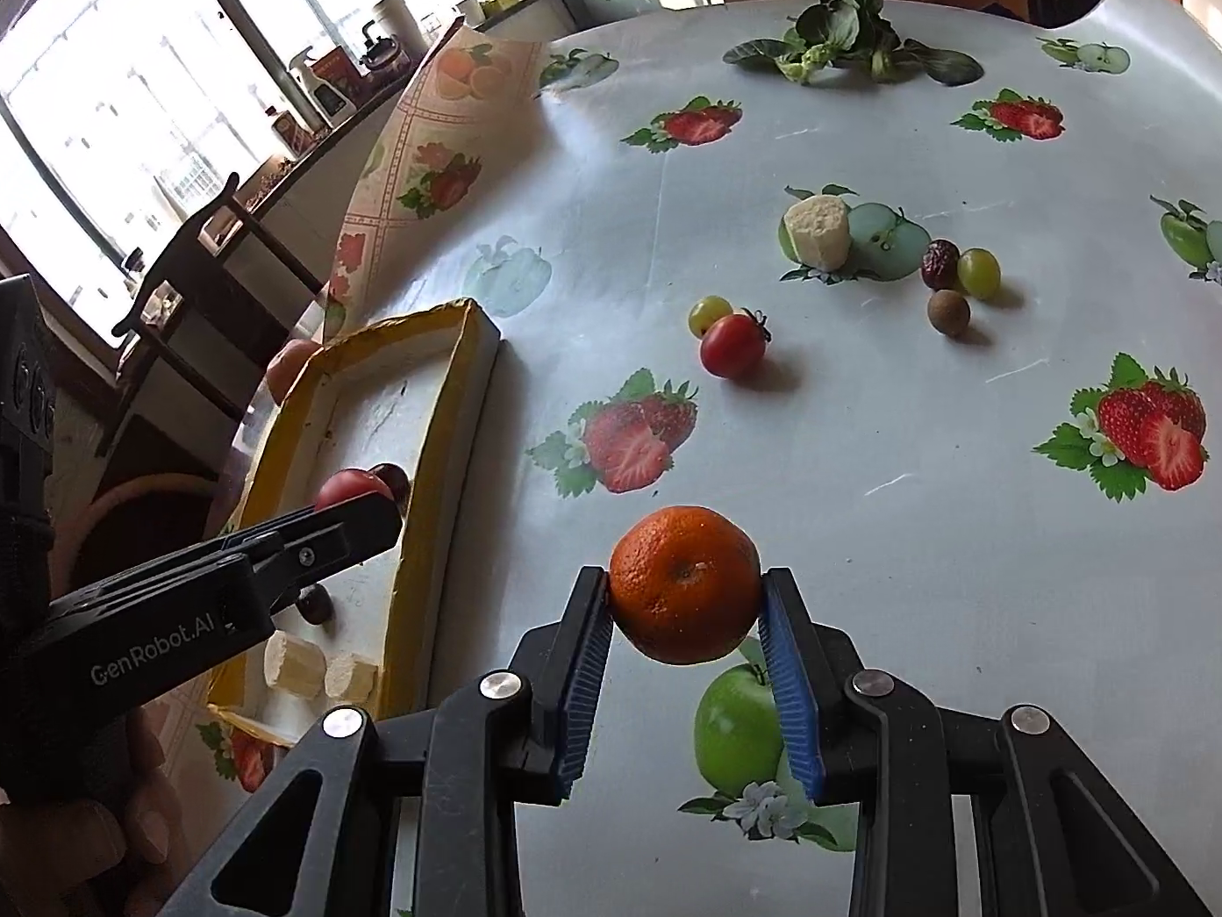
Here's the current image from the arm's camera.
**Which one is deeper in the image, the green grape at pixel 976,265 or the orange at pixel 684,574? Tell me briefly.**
The green grape, I'd say.

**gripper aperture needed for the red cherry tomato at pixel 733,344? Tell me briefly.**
Best guess: 2.9 cm.

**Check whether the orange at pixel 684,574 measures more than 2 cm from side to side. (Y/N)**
Y

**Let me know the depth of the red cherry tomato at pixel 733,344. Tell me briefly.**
It's 25.4 cm away.

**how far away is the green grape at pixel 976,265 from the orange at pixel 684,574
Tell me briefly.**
My estimate is 22.3 cm.

